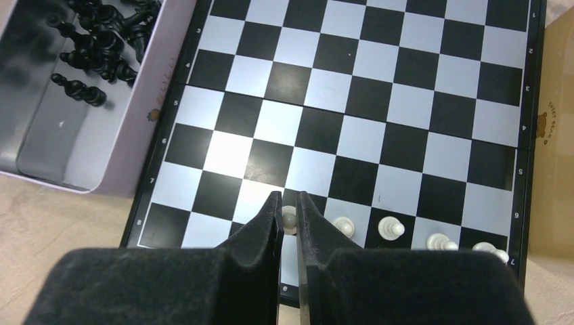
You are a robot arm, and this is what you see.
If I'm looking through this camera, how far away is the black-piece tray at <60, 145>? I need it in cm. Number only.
24.4
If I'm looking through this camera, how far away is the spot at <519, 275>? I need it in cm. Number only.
19.5
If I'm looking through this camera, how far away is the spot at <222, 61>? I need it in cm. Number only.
23.5
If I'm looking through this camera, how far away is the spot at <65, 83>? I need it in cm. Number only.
23.8
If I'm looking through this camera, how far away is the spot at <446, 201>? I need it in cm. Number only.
20.6
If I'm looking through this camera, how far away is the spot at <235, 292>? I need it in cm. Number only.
4.4
